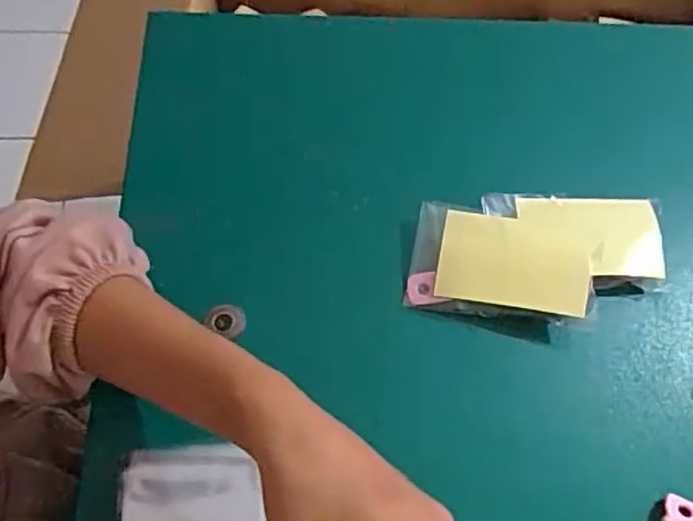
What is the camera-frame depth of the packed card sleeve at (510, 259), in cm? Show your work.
Edge pixels: (406, 281), (594, 287)
True size across the line of sight: about 11.9 cm
Size in pixels = sqrt((594 - 406)^2 + (287 - 281)^2) = 188 px
Focal length: about 680 px
Depth = focal length * true size / size in pixels = 680 * 11.9 / 188 = 43.0 cm
